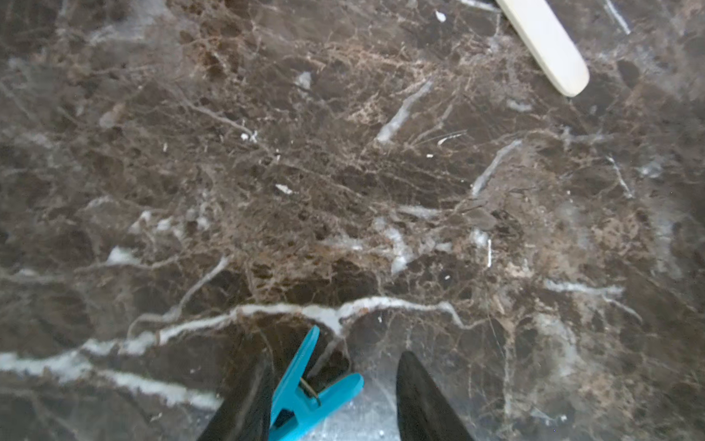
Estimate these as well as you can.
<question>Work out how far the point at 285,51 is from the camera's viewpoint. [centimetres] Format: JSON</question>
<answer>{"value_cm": 13.1}</answer>
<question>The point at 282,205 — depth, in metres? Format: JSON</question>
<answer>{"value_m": 0.125}</answer>
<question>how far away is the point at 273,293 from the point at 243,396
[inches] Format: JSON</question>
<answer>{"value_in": 1.9}</answer>
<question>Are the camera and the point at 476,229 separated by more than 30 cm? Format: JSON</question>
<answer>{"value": false}</answer>
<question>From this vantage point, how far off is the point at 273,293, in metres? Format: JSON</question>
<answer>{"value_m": 0.121}</answer>
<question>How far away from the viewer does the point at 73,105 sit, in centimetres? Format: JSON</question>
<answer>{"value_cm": 10.9}</answer>
